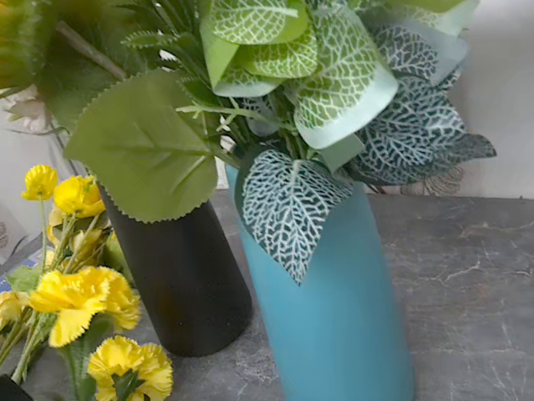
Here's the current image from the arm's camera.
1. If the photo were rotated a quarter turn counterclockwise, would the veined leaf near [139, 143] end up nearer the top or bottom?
bottom
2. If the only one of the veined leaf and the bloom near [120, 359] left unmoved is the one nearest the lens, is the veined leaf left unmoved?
yes
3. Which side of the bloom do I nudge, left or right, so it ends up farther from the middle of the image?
right
